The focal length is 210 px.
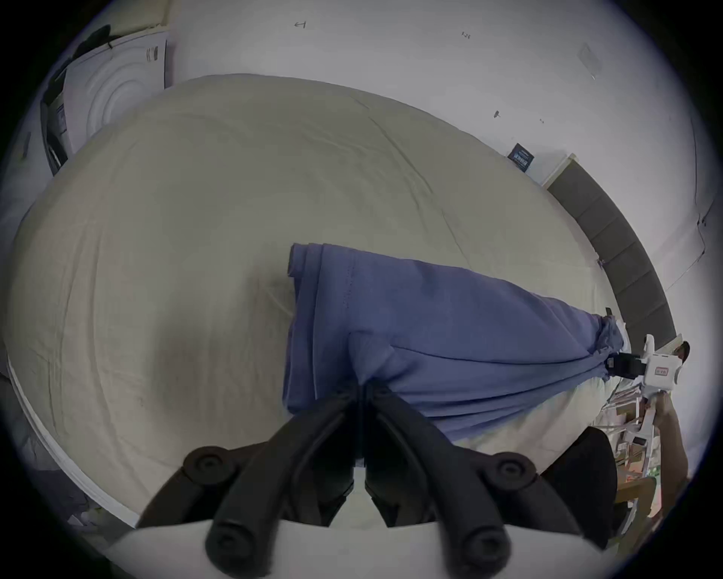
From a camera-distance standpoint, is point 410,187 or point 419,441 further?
point 410,187

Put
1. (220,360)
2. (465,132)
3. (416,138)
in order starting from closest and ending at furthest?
(220,360) < (416,138) < (465,132)

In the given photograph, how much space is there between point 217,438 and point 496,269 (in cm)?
29.4

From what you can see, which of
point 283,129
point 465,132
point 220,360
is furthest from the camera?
point 465,132

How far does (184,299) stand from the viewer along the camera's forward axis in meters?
0.111

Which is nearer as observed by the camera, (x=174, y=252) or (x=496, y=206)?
(x=174, y=252)

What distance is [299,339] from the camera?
115 mm

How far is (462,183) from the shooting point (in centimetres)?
30.8

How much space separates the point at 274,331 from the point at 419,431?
97 mm

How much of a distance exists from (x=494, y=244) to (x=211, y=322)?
12.23 inches

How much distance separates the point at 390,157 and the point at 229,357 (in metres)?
0.301

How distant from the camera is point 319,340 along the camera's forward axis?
11.4 cm

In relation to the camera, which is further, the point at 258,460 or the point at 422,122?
the point at 422,122

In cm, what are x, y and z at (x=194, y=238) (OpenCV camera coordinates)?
(-13.0, -4.0, 13.0)

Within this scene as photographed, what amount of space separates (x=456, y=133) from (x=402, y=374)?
0.851 metres

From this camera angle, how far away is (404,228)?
7.68 inches

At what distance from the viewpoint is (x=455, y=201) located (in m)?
0.260

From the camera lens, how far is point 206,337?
0.106 m

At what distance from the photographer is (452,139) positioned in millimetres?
491

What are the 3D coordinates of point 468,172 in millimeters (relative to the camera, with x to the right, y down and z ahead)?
(216, -238, 357)

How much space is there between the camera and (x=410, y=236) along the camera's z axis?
193 mm

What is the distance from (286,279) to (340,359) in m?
0.064

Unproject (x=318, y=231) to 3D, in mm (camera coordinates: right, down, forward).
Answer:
(-35, -47, 164)
